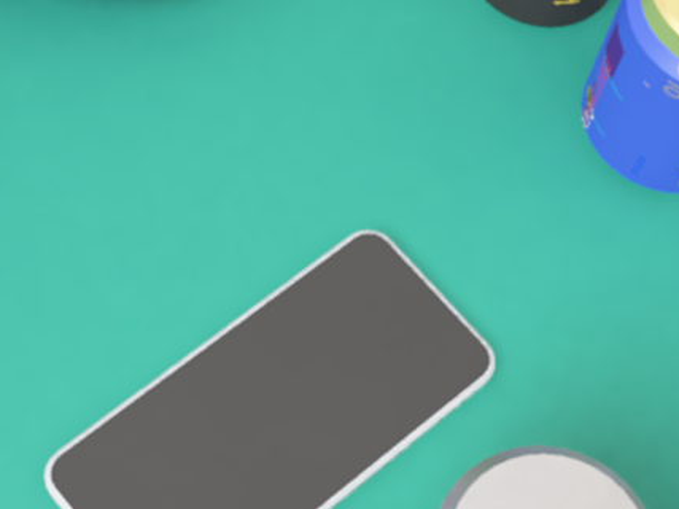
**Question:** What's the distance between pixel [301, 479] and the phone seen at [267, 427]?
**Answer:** 0.9 inches

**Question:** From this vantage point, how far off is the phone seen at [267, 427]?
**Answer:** 21.3 inches

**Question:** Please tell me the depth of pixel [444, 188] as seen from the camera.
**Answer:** 23.6 inches

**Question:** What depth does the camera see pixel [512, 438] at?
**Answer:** 21.8 inches

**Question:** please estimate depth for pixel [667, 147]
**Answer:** 22.5 inches

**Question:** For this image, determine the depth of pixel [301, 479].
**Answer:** 21.0 inches

